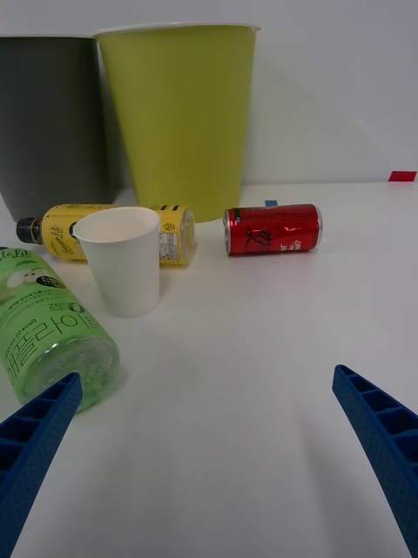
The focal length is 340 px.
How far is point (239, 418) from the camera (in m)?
0.218
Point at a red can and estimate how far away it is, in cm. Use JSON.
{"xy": [273, 229], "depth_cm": 37.1}
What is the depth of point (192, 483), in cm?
18.5
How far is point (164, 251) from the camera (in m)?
0.356
